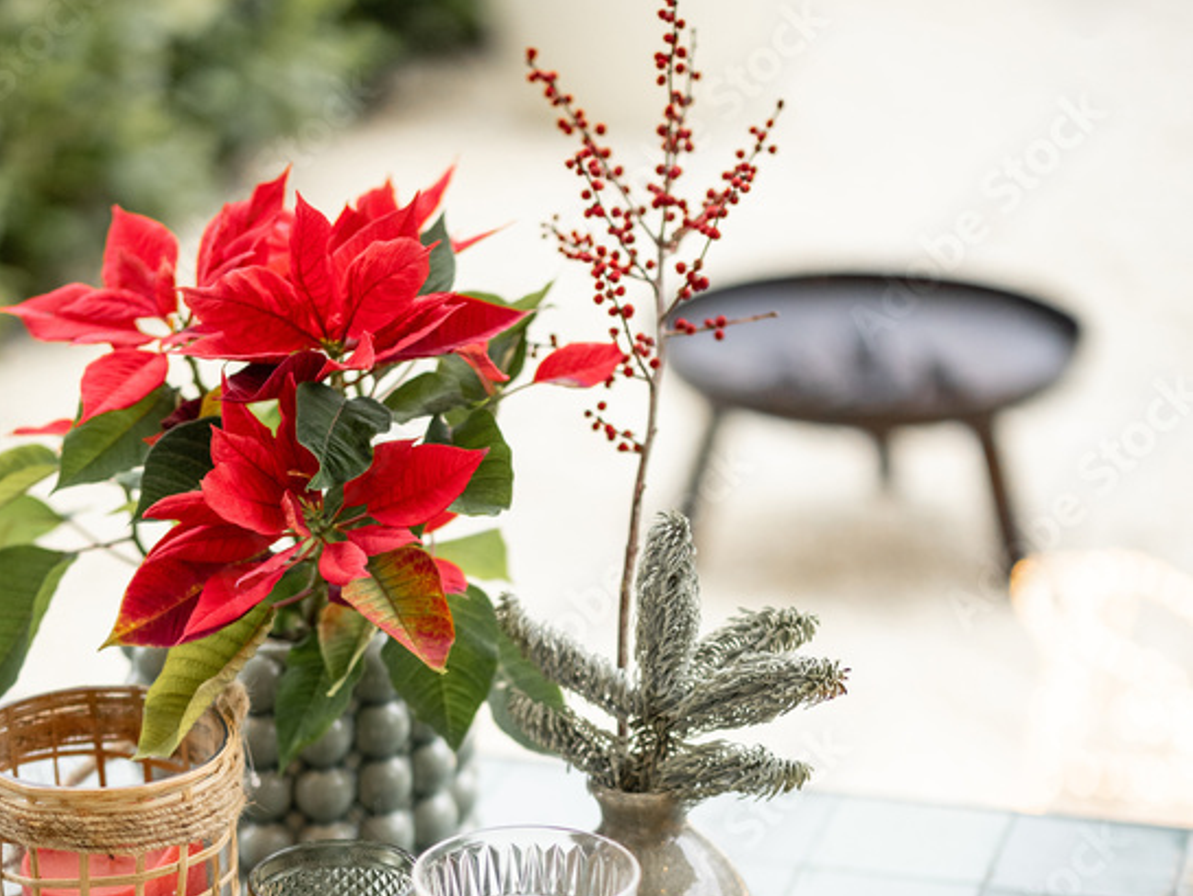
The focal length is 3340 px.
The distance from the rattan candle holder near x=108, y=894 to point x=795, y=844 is 0.47 m.
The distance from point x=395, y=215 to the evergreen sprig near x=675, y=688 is 0.25 m.
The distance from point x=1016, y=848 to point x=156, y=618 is 0.57 m.
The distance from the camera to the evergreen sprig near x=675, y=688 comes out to 1.56 m.
